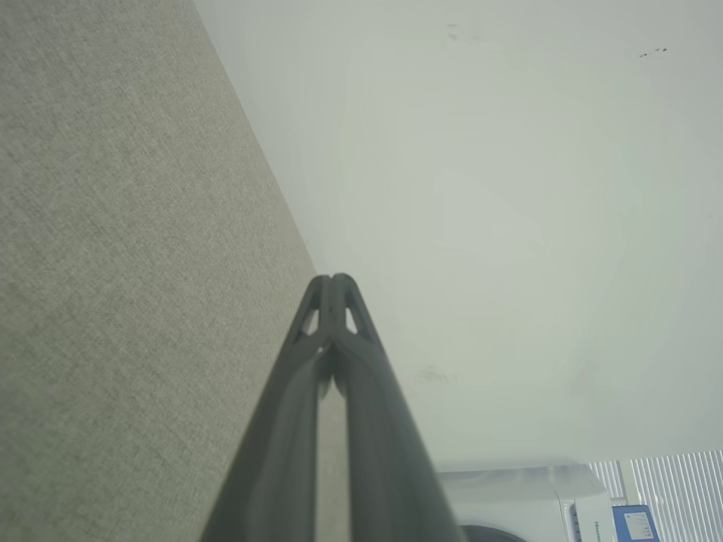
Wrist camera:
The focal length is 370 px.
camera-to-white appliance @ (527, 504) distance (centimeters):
104.5
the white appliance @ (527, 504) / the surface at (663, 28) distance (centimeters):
112.5
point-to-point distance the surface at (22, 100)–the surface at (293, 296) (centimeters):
25.6
